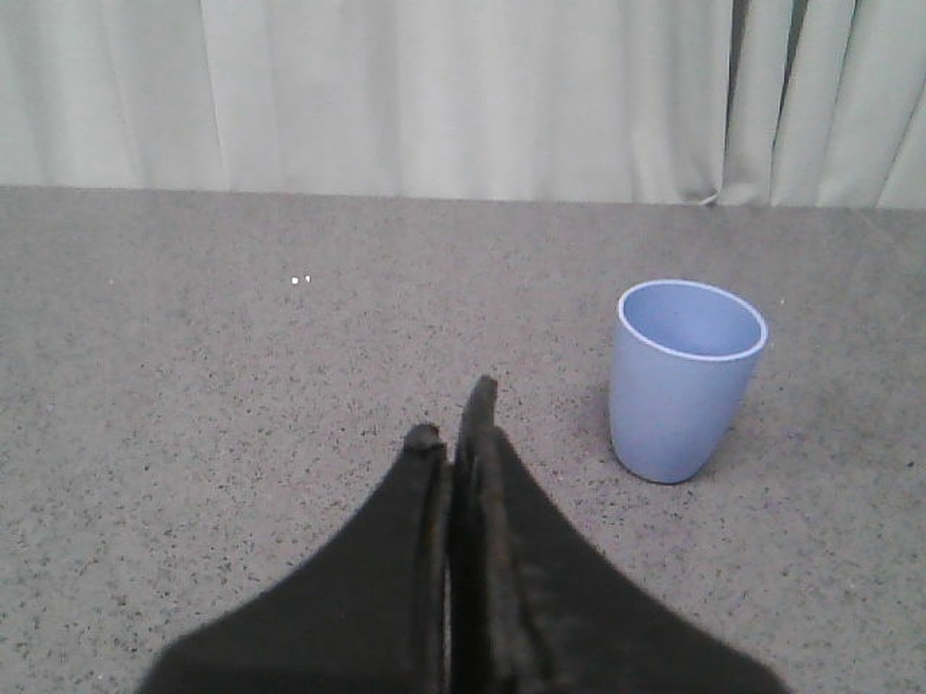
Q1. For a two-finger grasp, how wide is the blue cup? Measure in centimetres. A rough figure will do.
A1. approximately 7 cm

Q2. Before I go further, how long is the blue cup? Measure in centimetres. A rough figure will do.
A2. approximately 12 cm

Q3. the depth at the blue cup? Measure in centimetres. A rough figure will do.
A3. approximately 44 cm

